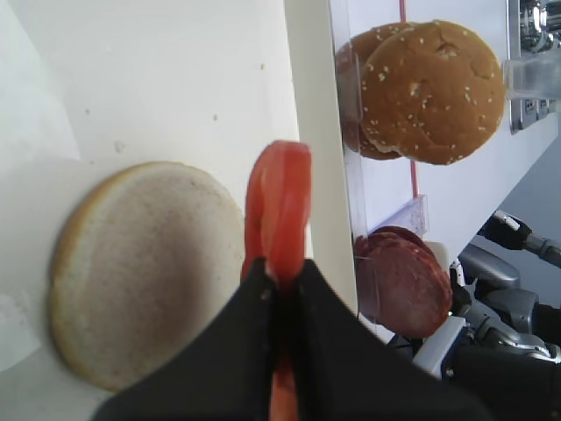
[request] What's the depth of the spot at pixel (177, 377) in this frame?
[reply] 6.3 cm
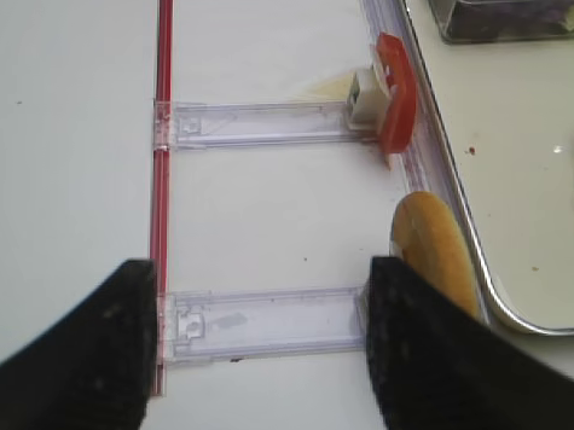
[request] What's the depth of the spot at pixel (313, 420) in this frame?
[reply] 31.8 cm
